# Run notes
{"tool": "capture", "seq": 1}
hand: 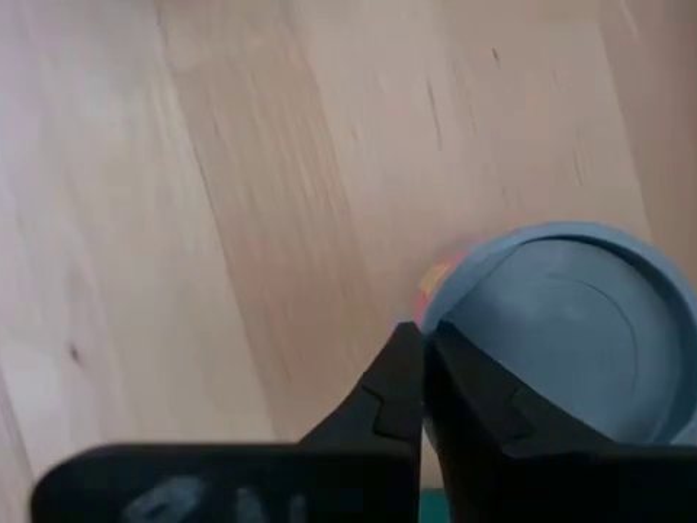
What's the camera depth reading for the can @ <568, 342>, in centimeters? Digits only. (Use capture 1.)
10.3
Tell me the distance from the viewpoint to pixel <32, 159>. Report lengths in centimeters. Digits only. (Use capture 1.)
17.0
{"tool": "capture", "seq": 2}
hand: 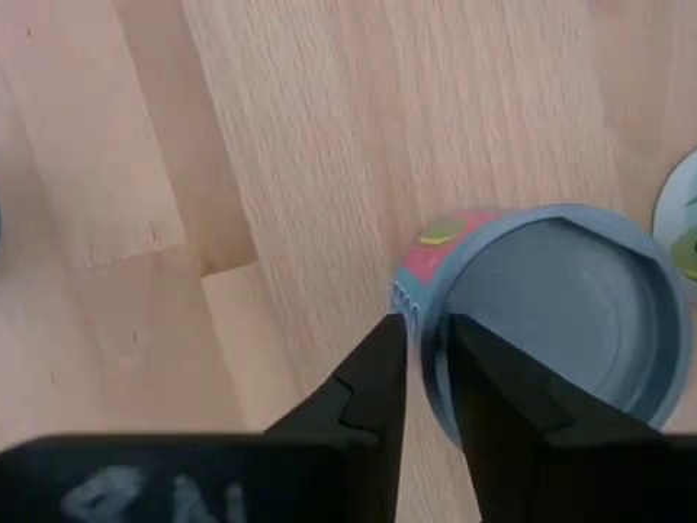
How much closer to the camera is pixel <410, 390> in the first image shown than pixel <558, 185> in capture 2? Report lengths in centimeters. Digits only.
8.4
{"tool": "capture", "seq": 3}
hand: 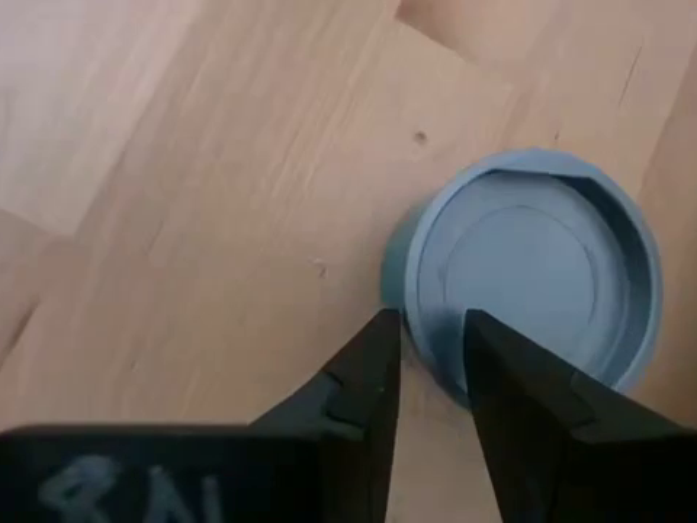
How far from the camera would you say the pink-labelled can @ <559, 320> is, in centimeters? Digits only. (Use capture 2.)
12.0
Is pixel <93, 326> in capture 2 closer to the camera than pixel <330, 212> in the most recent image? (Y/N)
N.
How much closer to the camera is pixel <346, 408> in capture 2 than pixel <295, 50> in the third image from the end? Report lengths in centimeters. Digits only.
8.8
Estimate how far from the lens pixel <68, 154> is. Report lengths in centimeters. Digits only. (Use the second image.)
18.7
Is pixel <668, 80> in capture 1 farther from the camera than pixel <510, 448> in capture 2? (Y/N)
Y.
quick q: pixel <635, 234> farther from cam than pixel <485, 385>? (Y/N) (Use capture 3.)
Y.
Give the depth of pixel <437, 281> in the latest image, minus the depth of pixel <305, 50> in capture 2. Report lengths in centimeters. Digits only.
-3.6
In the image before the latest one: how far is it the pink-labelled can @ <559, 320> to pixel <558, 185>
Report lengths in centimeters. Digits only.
5.5
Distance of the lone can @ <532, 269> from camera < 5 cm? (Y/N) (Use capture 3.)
N.
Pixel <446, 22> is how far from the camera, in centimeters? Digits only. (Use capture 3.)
13.3
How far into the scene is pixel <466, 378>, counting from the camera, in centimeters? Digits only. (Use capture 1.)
7.3
